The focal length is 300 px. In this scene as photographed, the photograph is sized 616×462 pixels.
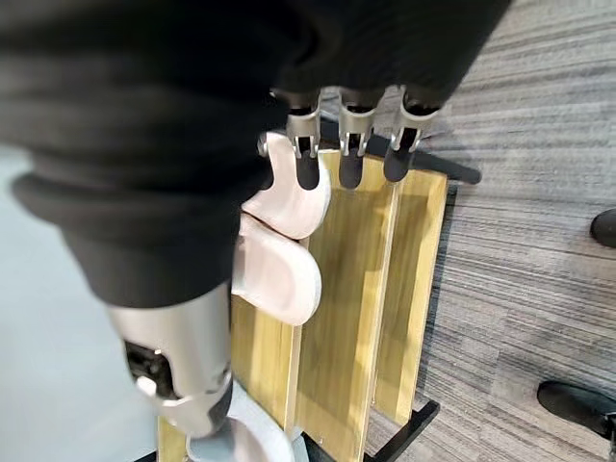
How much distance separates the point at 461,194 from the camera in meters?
0.64

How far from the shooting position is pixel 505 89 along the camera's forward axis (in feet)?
1.89

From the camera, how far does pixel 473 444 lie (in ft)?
2.15

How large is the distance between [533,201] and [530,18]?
331mm

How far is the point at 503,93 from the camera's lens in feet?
1.90

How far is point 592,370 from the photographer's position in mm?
510

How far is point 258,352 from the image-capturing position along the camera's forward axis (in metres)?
0.39

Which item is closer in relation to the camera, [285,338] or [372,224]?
[285,338]

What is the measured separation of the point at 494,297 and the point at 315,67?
0.69 metres

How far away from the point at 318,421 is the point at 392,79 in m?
0.62

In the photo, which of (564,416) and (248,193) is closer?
(248,193)

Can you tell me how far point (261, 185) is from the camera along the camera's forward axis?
0.221 feet

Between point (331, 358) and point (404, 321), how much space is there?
0.20m

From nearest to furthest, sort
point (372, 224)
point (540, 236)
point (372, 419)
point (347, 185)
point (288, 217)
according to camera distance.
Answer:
1. point (347, 185)
2. point (288, 217)
3. point (372, 224)
4. point (540, 236)
5. point (372, 419)

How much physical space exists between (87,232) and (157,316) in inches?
0.80

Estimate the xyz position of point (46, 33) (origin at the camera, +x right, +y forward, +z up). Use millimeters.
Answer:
(-31, 37, 27)

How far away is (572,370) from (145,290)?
732mm

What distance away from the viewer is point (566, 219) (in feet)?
1.73

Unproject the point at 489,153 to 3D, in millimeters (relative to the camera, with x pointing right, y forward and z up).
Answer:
(387, 601, 182)

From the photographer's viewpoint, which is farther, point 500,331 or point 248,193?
point 500,331

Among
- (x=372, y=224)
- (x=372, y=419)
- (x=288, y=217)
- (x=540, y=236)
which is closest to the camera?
(x=288, y=217)

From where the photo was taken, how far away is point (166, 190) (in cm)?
4.9

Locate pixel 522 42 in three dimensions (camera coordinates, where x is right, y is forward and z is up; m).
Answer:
(0.420, 0.553, 0.373)
